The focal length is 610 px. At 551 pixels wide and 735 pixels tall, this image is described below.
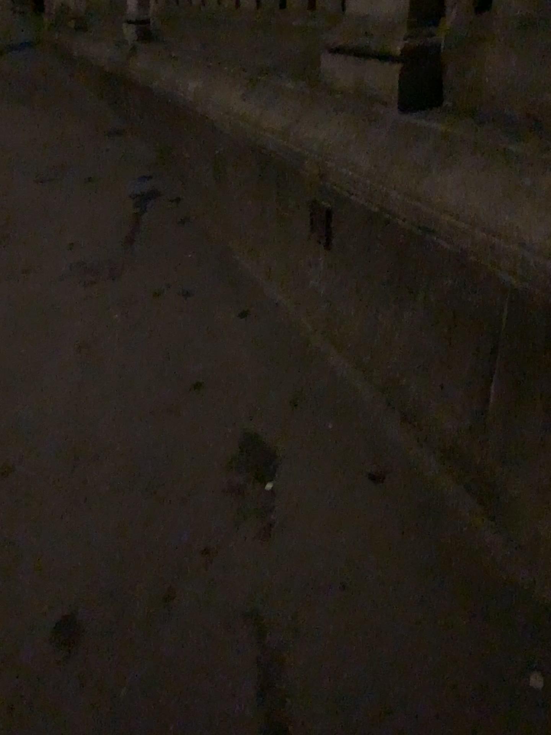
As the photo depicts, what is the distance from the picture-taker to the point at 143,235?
3086 millimetres

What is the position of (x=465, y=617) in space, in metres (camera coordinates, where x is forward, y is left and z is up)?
(1.31, -0.41, -0.56)

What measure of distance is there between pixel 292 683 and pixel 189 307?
1569mm

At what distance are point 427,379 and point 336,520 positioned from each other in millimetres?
427

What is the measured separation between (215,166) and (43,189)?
1.60 metres

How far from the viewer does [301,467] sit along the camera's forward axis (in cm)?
171

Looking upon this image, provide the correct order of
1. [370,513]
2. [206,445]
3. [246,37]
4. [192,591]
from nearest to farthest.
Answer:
[192,591]
[370,513]
[206,445]
[246,37]

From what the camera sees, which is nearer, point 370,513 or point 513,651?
point 513,651

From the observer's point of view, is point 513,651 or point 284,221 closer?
point 513,651

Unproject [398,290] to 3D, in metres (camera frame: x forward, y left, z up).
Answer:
(1.52, -0.31, 0.17)

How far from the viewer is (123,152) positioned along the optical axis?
427 cm

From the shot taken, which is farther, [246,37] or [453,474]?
[246,37]

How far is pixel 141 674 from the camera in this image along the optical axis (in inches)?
49.3

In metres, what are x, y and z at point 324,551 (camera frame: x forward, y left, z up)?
(1.48, -0.12, -0.47)

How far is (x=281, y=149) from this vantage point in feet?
6.44

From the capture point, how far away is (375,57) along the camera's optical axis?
1.62 m

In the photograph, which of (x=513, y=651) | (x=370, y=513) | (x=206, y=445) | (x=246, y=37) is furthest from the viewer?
(x=246, y=37)

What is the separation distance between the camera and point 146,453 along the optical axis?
5.87ft

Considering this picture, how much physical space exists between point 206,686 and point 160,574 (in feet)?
0.99

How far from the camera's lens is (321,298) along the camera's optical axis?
6.68ft

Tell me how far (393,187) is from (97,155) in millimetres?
3395

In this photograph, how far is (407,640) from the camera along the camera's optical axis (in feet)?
4.20

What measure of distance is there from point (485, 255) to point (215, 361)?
1166 millimetres
